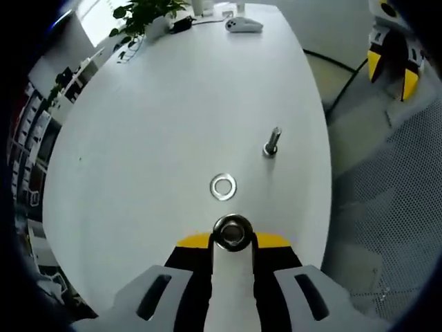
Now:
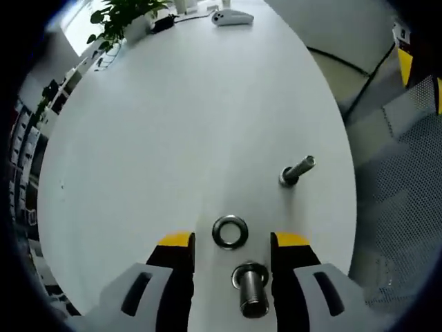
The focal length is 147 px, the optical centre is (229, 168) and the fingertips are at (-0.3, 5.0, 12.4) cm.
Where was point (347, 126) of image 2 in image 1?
[329, 123]
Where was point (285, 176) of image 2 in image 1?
[266, 148]
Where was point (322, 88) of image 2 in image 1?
[309, 87]
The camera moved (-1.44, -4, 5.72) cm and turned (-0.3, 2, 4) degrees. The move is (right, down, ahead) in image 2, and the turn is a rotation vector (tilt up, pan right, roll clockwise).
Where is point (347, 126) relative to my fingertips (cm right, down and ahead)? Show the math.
Match in image 1: (329, 123)
Lens distortion: too large to triangulate
Depth by eye ≈ 17.7 cm
Right of the camera ≈ 19.6 cm
Down from the camera ≈ -6.9 cm
Offset = (right, down, depth) − fingertips = (19.6, -6.9, 17.7) − (-0.3, 5.0, 12.4) = (19.9, -11.9, 5.3) cm
Between the fingers? no
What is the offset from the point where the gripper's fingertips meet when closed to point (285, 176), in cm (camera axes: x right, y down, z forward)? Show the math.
Match in image 1: (266, 148)
Lens distortion: small
With the camera's turn undone = (266, 148) rotated by (0.3, -2, -4) degrees = (259, 145)
Disparity in y = 145 − 176 = -31 px
Pixels from centre = 145 − 168 = -23 px
Depth = (focal length × move down − pixels from centre × move ahead) ÷ disparity = (147 × (-4) − (-23) × 5.72) ÷ (-31) = (-588 − (-131.56)) ÷ (-31) = -456.44 ÷ (-31) = 14.7 cm
Right of the camera ≈ 5.9 cm
Down from the camera ≈ 0.9 cm
Offset = (right, down, depth) − fingertips = (5.9, 0.9, 14.7) − (-0.3, 5.0, 12.4) = (6.2, -4.1, 2.3) cm
Between the fingers? no
